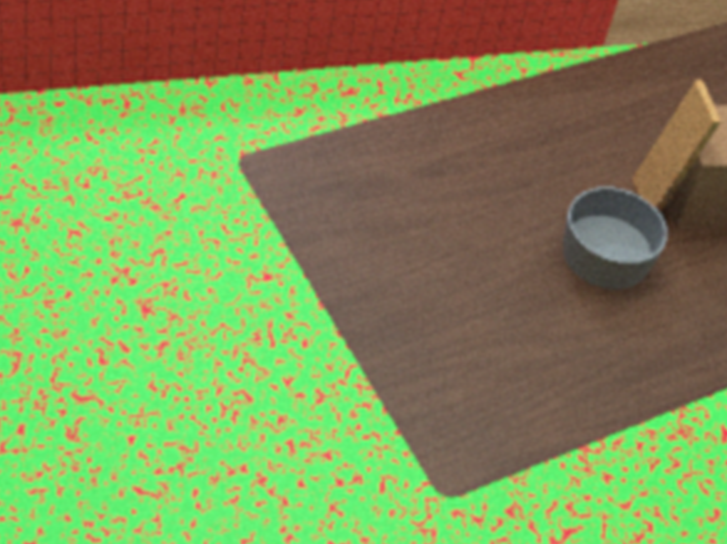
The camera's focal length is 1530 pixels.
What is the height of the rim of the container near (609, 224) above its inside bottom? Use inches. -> 1.1
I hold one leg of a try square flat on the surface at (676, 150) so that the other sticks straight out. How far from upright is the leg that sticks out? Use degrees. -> 79
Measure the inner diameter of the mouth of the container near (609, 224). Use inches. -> 2.7
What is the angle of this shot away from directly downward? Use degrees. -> 41
